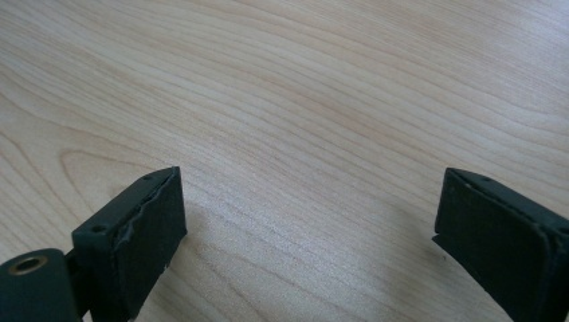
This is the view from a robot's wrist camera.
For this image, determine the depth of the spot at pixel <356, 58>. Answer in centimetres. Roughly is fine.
Approx. 14 centimetres.

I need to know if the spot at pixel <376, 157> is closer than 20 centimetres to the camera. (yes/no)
Yes.

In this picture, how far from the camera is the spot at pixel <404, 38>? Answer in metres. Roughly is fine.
Approx. 0.15 metres.

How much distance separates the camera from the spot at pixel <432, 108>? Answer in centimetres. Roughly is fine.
Approx. 13 centimetres.

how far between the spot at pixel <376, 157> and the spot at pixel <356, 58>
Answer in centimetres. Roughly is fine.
Approx. 6 centimetres.

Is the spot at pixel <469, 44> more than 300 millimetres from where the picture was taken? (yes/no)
No.

